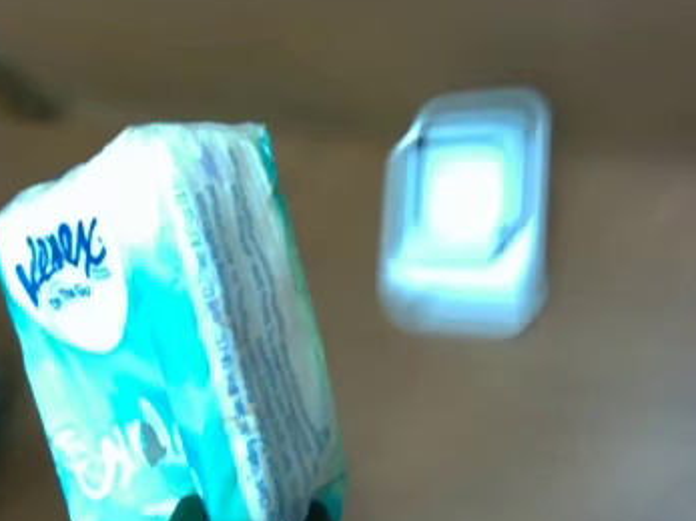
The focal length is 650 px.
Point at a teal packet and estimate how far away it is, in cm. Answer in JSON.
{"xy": [139, 251], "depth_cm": 8.1}
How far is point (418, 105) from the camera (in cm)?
52.1
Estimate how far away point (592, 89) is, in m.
0.43
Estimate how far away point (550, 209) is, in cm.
45.6
